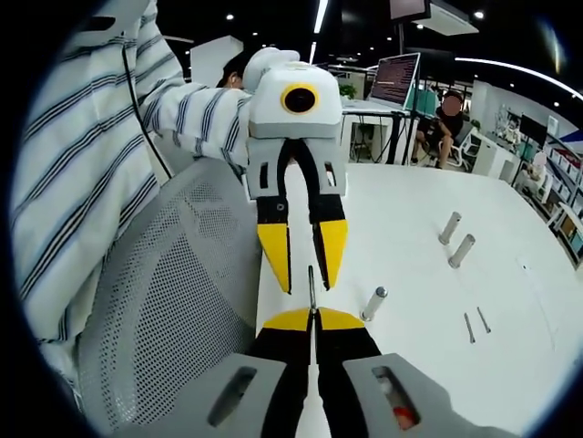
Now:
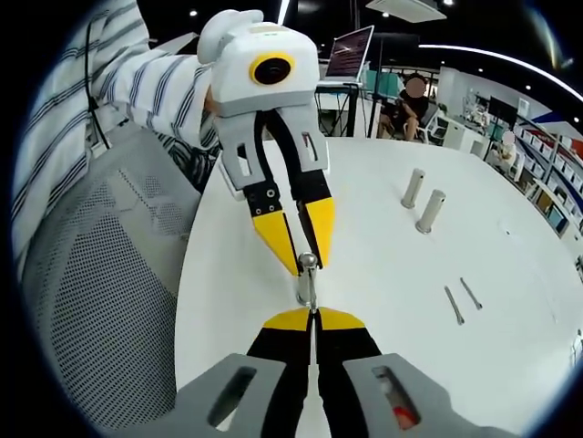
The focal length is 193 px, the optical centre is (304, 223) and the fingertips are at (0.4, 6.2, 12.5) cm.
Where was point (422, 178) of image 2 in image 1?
[458, 221]
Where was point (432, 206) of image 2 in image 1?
[463, 247]
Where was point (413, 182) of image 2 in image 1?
[450, 223]
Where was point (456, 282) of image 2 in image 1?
[474, 310]
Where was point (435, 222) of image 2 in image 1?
[464, 260]
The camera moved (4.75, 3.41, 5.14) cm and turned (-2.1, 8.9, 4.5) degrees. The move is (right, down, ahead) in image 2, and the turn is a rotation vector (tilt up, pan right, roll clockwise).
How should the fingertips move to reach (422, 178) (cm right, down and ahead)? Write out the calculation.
Match in image 1: (458, 221)
Lens distortion: too large to triangulate
Estimated depth ≈ 25.1 cm
Right of the camera ≈ 18.1 cm
Down from the camera ≈ -6.9 cm
Offset = (right, down, depth) - fingertips = (18.1, -6.9, 25.1) - (0.4, 6.2, 12.5) = (17.7, -13.1, 12.6) cm
Would closing now pinch that exact spot? no
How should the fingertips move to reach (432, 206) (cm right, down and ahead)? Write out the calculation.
Match in image 1: (463, 247)
Lens distortion: too large to triangulate
Estimated depth ≈ 21.9 cm
Right of the camera ≈ 17.3 cm
Down from the camera ≈ -2.2 cm
Offset = (right, down, depth) - fingertips = (17.3, -2.2, 21.9) - (0.4, 6.2, 12.5) = (16.9, -8.4, 9.4) cm
Would closing now pinch that exact spot? no
